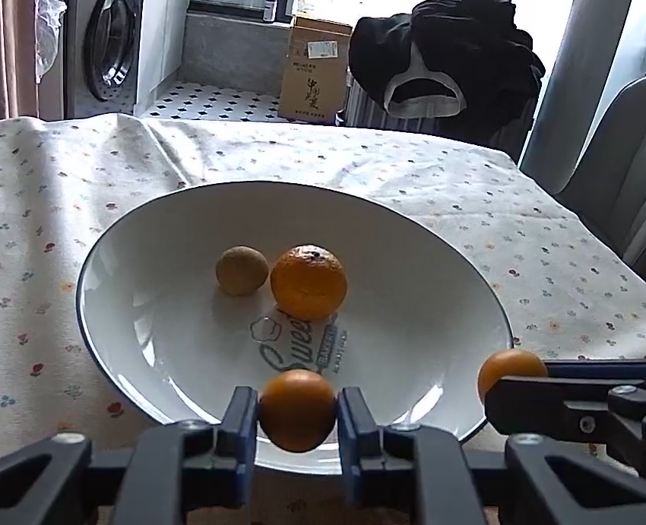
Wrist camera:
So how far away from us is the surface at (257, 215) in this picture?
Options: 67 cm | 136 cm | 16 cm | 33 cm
33 cm
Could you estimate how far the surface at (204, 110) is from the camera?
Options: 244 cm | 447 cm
244 cm
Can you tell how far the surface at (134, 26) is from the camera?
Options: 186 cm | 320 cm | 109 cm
186 cm
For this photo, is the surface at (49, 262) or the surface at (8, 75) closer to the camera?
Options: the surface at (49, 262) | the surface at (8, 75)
the surface at (49, 262)
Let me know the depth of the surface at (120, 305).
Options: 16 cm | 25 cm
25 cm
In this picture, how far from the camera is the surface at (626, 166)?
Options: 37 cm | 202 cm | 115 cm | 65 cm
115 cm
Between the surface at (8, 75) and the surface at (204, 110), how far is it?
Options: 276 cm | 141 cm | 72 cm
141 cm
